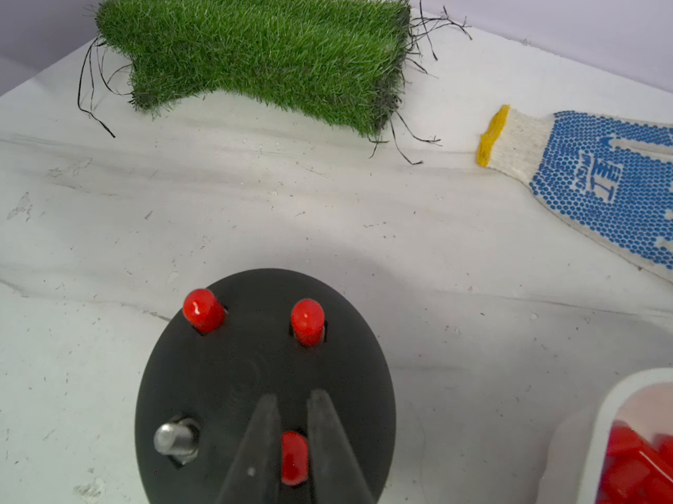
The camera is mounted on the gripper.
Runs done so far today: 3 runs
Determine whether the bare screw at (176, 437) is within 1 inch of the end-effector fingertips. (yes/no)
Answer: no
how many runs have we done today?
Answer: We've done 3 runs so far today.
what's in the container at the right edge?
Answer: There are shiny red pieces in the container.
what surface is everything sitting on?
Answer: A scuffed white tabletop
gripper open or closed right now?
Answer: It's slightly open, with a narrow gap between the fingers.
